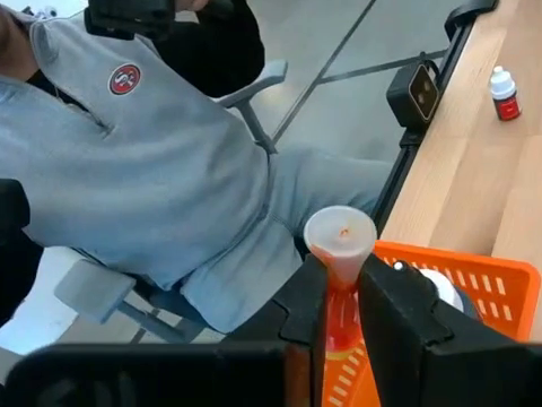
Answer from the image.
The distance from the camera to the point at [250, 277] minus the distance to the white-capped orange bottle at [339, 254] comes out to 625 millimetres.
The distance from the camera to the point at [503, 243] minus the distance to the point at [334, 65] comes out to -2359 millimetres.
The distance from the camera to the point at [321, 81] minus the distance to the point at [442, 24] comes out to 479 millimetres.
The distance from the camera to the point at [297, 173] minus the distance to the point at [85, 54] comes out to 194 millimetres.
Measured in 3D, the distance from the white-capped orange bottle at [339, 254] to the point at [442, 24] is 2475 millimetres.
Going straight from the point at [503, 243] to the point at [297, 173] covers 626 millimetres.
